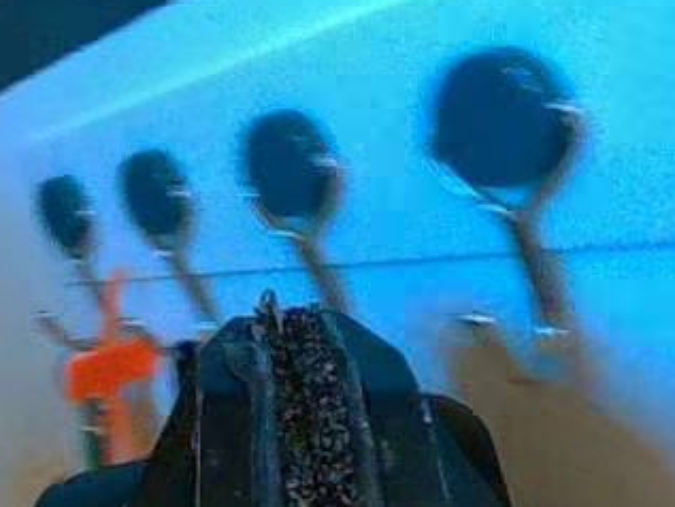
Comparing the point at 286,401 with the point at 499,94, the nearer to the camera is the point at 286,401.
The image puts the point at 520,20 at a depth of 112 millimetres.
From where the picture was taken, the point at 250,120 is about 152 millimetres away.
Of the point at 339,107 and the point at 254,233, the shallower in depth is the point at 339,107.
